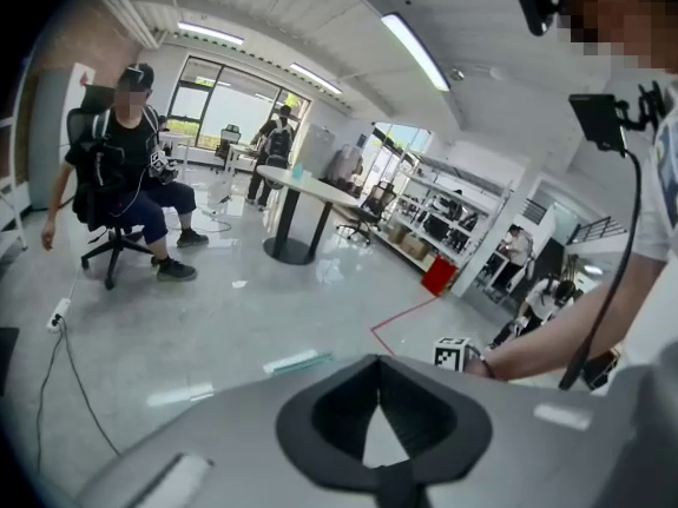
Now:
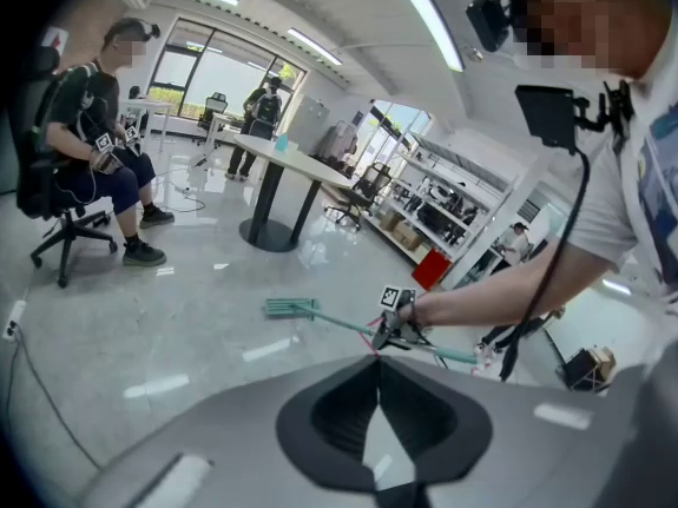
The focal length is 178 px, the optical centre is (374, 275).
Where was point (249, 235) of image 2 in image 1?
[272, 250]
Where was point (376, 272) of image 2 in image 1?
[387, 282]
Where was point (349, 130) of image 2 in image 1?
[354, 152]
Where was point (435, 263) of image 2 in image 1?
[442, 270]
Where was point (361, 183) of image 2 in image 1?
[369, 201]
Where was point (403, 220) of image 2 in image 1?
[410, 233]
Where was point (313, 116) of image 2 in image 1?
[320, 141]
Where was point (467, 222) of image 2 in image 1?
[469, 228]
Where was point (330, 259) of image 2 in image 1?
[344, 273]
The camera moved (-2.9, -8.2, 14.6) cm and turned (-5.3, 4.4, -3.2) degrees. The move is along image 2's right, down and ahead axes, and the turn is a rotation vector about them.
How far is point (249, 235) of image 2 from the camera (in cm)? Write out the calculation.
In image 1: (272, 250)
Lens distortion: too large to triangulate
Depth by eye ≈ 116.9 cm
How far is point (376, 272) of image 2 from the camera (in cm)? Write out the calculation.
In image 1: (387, 282)
Lens distortion: small
With the camera's turn undone = (387, 282) rotated by (5.3, -4.4, 3.2) degrees = (373, 266)
Shift in y = 266 − 272 = -6 px, too small to triangulate
Depth by eye ≈ 180.6 cm
